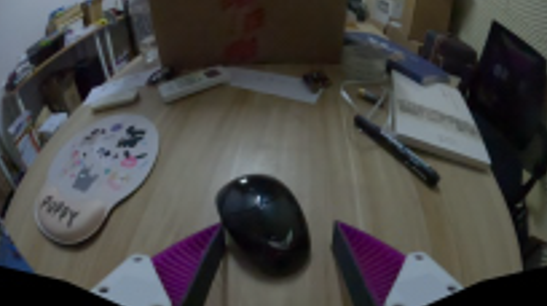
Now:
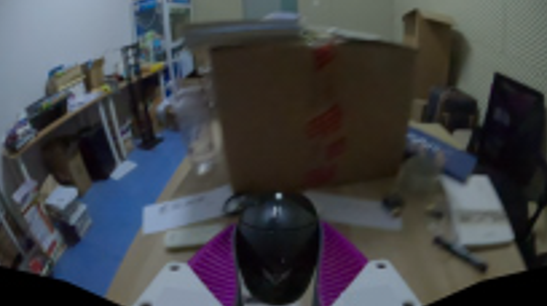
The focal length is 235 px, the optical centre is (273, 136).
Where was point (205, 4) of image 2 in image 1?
out of view
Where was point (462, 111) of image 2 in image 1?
[459, 58]
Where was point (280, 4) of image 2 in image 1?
out of view
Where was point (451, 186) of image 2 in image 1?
[402, 81]
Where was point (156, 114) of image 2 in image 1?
hidden
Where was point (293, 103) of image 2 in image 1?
out of view
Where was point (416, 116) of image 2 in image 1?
hidden
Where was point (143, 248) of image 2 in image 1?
[77, 114]
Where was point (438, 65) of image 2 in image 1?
[438, 12]
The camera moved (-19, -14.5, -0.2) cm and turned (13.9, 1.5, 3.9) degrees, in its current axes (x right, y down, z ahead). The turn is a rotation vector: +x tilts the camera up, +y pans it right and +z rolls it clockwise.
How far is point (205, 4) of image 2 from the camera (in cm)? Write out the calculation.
Same point in image 1: out of view, so can't triangulate
Estimated depth ~ 327.9 cm
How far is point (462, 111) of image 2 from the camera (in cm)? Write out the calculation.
Same point in image 1: (459, 58)
Lens distortion: too large to triangulate
Estimated depth ~ 137.2 cm
